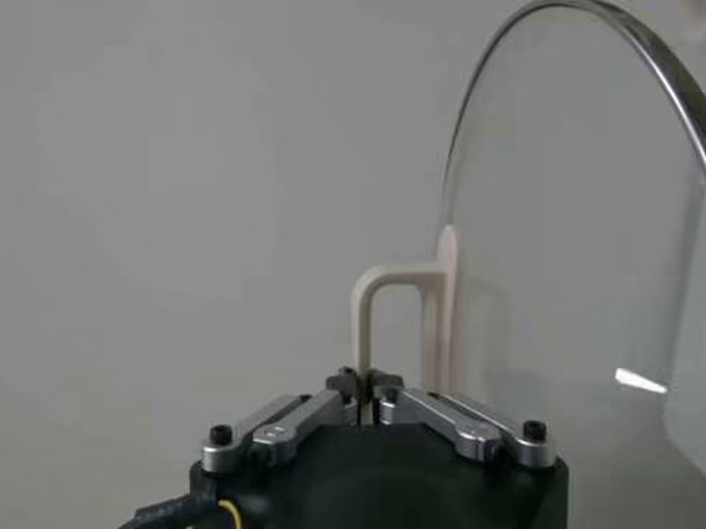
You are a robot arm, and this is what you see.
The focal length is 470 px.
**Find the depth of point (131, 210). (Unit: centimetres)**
Roughly 55.1 cm from the viewpoint.

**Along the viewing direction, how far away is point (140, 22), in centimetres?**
Around 51.2 cm.

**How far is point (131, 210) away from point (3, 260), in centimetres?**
I'd say 18.2 cm.

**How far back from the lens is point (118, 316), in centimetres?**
57.8 cm or so.

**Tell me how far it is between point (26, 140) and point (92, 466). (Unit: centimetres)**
About 42.9 cm.

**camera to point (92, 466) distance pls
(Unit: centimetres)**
It's roughly 62.1 cm from the lens.

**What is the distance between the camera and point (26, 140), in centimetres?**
Its depth is about 54.1 cm.

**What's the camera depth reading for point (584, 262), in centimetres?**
Its depth is about 54.1 cm.

